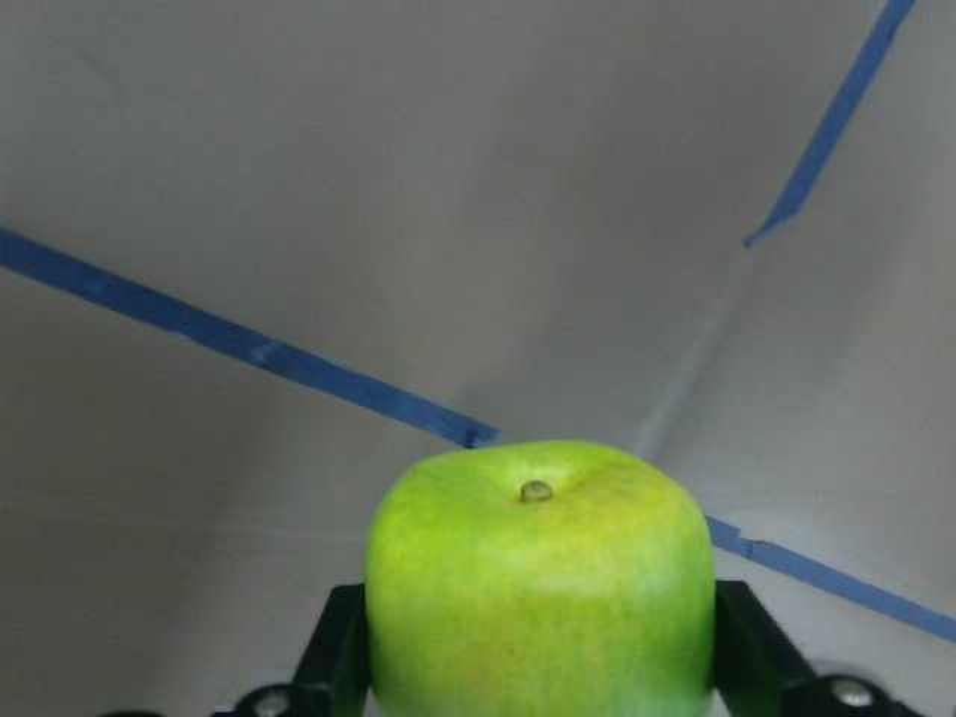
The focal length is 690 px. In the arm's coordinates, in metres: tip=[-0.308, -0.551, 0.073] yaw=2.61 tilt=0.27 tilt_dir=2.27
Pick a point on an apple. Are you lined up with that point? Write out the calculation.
Apple: pixel (539, 574)
Going straight down, the gripper lands at: (535, 609)
Gap right in the picture ≈ -0.007 m
Gap up in the picture ≈ 0.021 m
Picture right, in the arm's axes = (cos(yaw), sin(yaw)) = (cos(2.61), sin(2.61)) = (-0.862, 0.507)
Picture up, in the arm's axes = (-sin(yaw), cos(yaw)) = (-0.507, -0.862)
Move = gap right × picture right + gap up × picture up = -0.007 × (-0.862, 0.507) + 0.021 × (-0.507, -0.862) = (-0.005, -0.022) m
Target = tip + move = (-0.308, -0.551) + (-0.005, -0.022) = (-0.313, -0.573) m
Distance to move = √((-0.005)² + (-0.022)²) = 0.023 m
Lined up (within 0.02 m)? 0.023 ≥ 0.02, so no
